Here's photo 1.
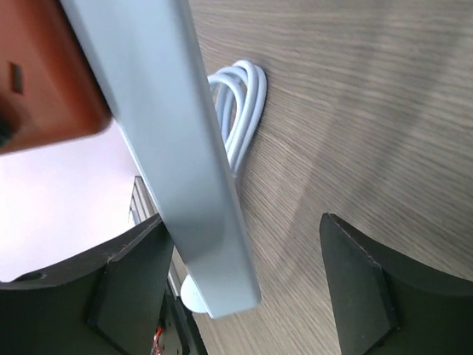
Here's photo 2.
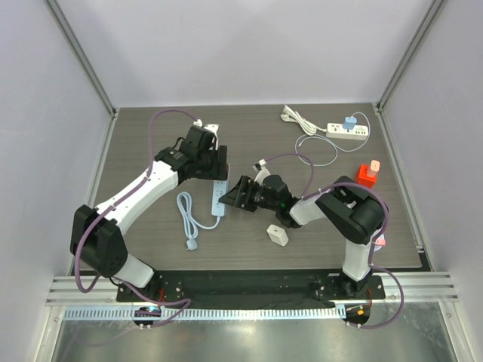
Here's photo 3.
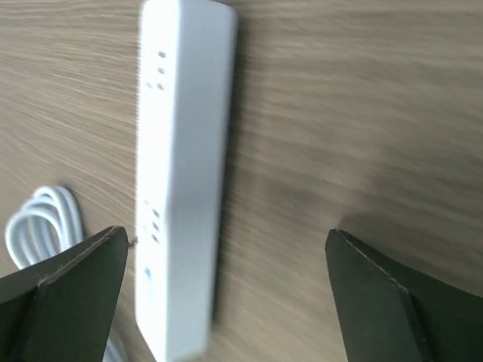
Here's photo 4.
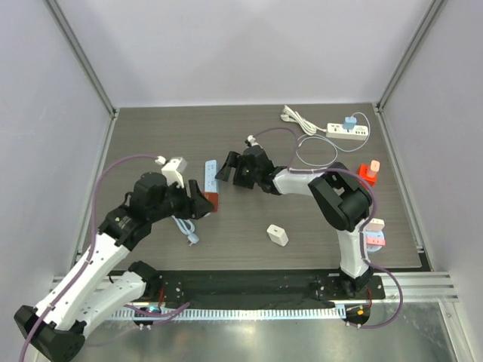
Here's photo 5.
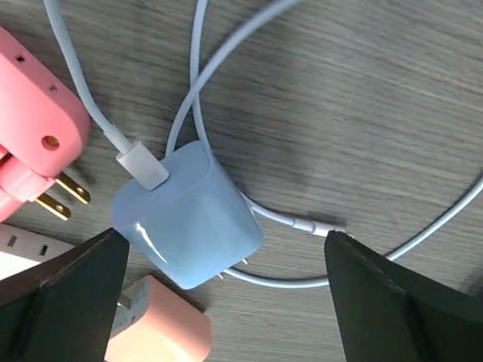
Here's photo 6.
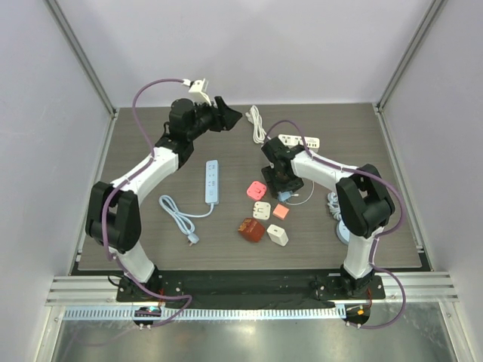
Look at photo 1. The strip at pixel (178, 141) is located 0.062 m from the end effector's fingertips.
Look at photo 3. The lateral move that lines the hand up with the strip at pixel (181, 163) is 0.019 m left.
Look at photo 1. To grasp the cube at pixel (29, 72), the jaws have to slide left.
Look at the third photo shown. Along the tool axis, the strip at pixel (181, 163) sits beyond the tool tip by 0.033 m.
